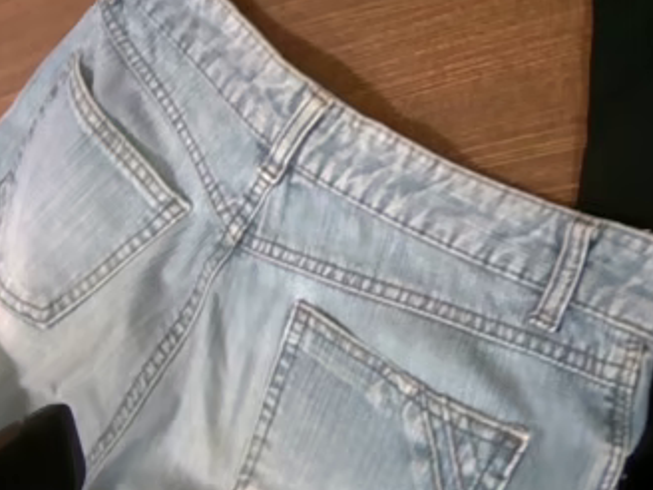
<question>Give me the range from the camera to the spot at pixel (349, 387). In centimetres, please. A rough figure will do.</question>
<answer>32 centimeters.</answer>
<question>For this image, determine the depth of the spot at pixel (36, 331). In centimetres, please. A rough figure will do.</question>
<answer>40 centimeters.</answer>
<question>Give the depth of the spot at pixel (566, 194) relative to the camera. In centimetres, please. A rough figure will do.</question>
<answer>28 centimeters.</answer>
